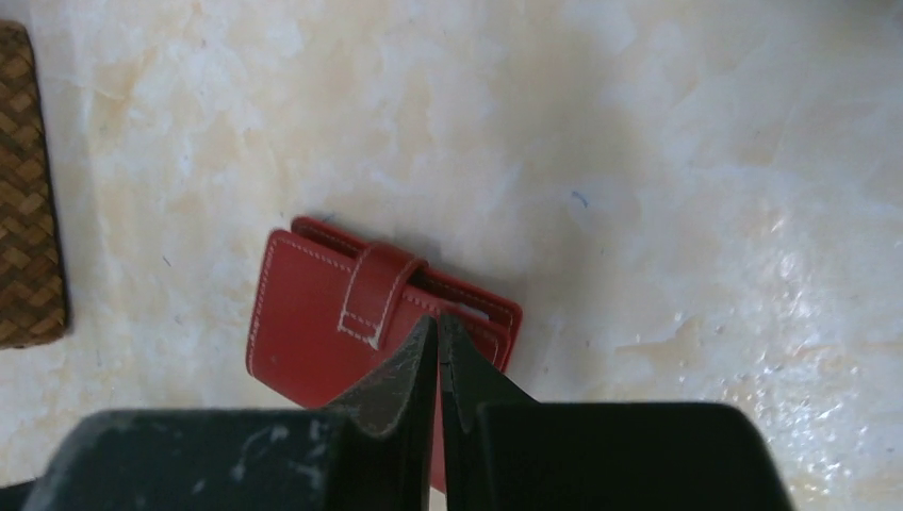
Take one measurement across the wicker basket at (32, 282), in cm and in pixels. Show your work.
True span: about 16.0 cm
Edge pixels: (34, 68), (34, 344)
Span in the image = 344 - 68 = 276 px
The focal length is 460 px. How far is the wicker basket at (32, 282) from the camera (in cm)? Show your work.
Distance from the camera = focal length * true span / span in the image = 460 * 16.0 / 276 = 26.7 cm
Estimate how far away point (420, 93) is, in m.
0.174
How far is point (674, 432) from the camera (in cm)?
3.3
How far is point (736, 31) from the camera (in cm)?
13.3
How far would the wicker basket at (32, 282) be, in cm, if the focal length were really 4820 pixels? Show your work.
Distance from the camera = focal length * true span / span in the image = 4820 * 16.0 / 276 = 279.4 cm
